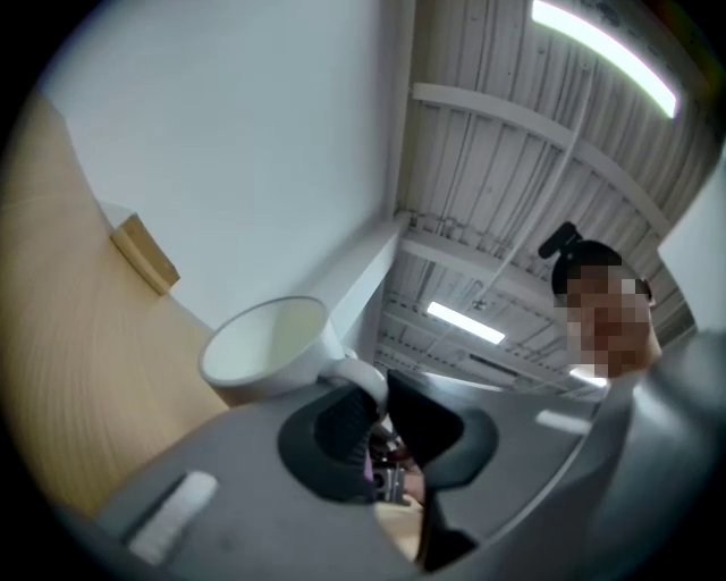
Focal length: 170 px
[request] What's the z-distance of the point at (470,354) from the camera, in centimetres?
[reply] 336.6 cm.
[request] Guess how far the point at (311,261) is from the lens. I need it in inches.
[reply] 45.0 in.
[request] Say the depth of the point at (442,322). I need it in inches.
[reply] 136.9 in.
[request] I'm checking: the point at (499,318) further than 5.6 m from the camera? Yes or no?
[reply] No.
